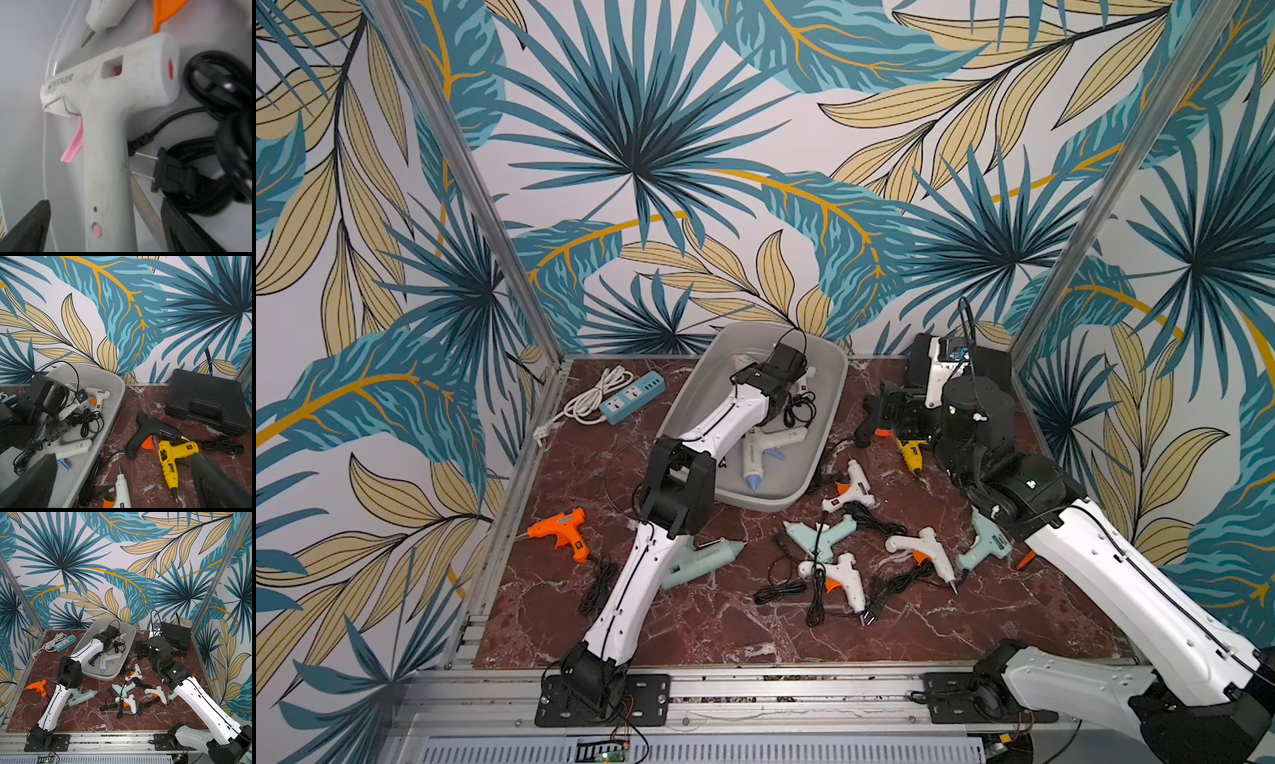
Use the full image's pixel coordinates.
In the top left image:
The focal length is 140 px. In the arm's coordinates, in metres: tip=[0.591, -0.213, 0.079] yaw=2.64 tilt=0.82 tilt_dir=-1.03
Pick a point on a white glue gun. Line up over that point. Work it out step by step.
White glue gun: at (107, 92)
Where the gripper would land: (105, 205)
Error right in the image: about -0.005 m
Error up in the image: about 0.071 m
Image right, in the arm's axes = (cos(yaw), sin(yaw)) = (cos(2.64), sin(2.64)) = (-0.877, 0.481)
Image up, in the arm's axes = (-sin(yaw), cos(yaw)) = (-0.481, -0.877)
Move = error right * image right + error up * image up = -0.005 * (-0.877, 0.481) + 0.071 * (-0.481, -0.877) = (-0.030, -0.065) m
New position = tip + move = (0.591, -0.213) + (-0.030, -0.065) = (0.561, -0.278) m
Length of the move = sqrt((-0.030)^2 + (-0.065)^2) = 0.072 m
Lined up to begin with (within 0.02 m)? 0.072 >= 0.02, so no
